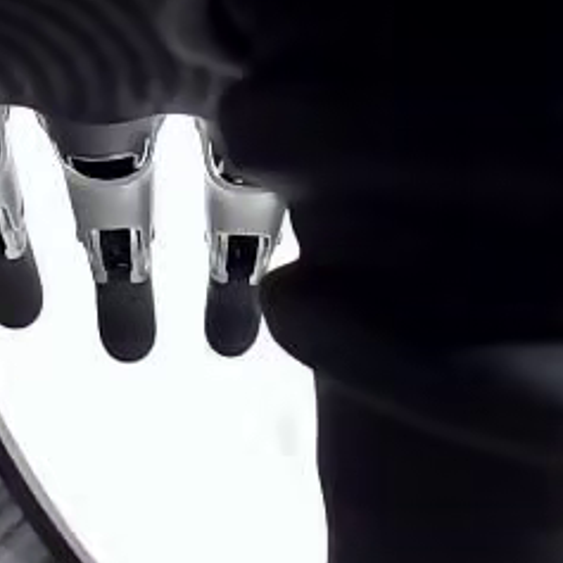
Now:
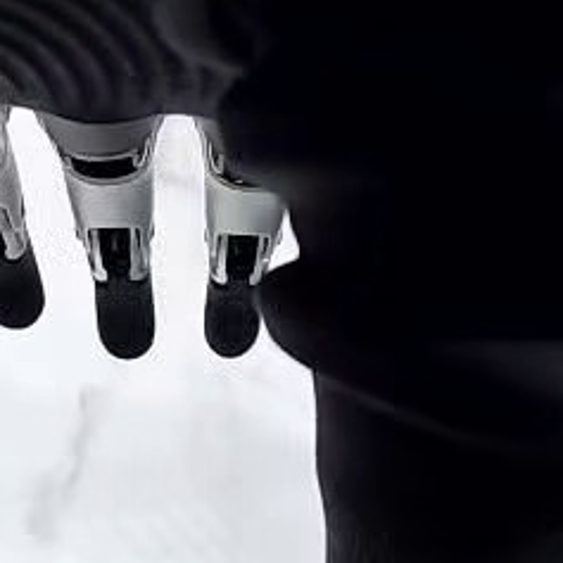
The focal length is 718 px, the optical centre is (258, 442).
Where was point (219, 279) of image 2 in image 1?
on the gripper
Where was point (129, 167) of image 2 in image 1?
on the gripper
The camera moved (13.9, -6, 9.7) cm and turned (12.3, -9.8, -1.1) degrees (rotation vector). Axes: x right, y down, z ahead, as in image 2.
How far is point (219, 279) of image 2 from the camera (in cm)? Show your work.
Match in image 1: it moves with the camera, so can't triangulate
Estimated depth ≈ 17.2 cm
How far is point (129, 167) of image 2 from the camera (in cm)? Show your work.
Match in image 1: it moves with the camera, so can't triangulate
Estimated depth ≈ 14.6 cm
